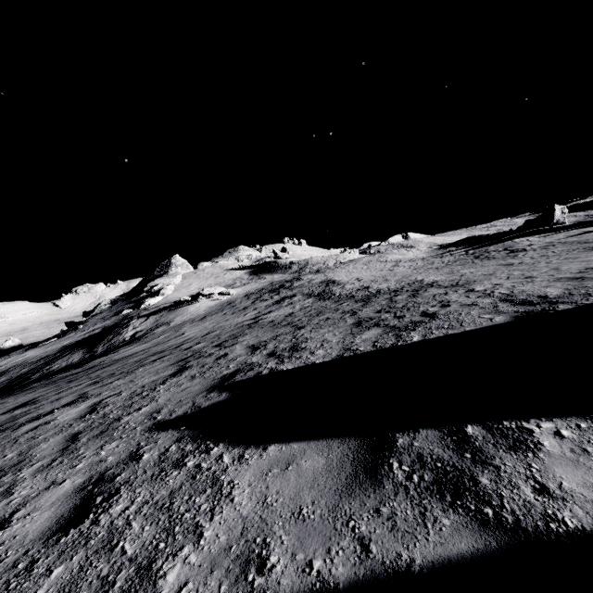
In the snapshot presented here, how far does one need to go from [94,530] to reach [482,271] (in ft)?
55.3

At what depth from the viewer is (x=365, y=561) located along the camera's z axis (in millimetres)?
1793

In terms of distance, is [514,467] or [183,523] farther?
[183,523]

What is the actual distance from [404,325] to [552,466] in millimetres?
5067

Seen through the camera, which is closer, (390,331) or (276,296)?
(390,331)

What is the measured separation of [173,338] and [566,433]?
19.3 meters

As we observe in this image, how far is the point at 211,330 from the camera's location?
16859 millimetres

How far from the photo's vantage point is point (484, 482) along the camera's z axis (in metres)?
2.14

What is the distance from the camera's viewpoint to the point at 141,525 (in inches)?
102

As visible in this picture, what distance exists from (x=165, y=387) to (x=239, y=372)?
73.8 inches

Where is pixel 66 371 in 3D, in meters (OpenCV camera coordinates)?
(-14.94, 4.84, 19.23)

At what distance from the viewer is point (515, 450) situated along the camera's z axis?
2357 millimetres

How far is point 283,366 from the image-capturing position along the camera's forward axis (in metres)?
6.20

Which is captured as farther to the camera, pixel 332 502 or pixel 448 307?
pixel 448 307

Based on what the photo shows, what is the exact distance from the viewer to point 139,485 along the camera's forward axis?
321 cm

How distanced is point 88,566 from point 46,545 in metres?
0.74

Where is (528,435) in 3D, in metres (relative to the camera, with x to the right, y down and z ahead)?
(1.94, 1.17, 2.48)

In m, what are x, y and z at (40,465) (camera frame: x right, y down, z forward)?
(-3.77, 2.49, 4.37)

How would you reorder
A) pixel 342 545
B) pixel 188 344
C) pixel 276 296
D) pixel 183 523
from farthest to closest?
pixel 276 296 → pixel 188 344 → pixel 183 523 → pixel 342 545

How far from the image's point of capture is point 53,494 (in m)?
3.49

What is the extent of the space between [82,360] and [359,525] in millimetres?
29893

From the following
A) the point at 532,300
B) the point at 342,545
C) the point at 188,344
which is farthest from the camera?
the point at 188,344

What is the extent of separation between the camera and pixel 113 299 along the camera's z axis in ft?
232
